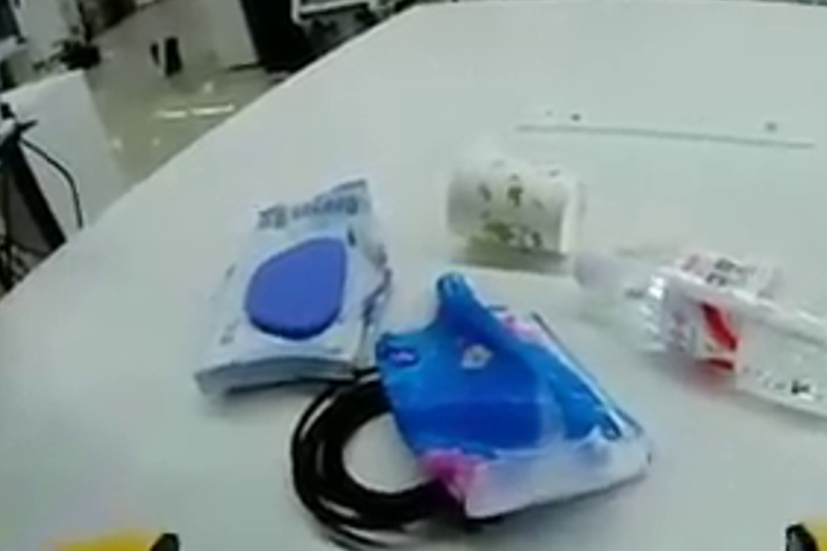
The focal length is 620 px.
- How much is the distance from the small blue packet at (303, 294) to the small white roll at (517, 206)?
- It's about 156 millimeters.
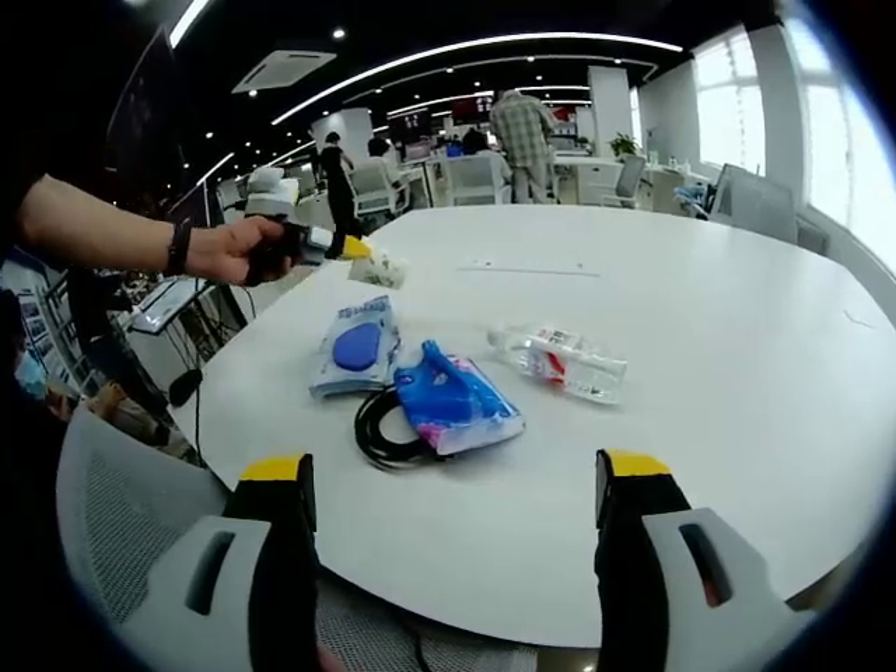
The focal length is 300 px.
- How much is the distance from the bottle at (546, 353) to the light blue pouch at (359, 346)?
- It's about 262 millimeters.
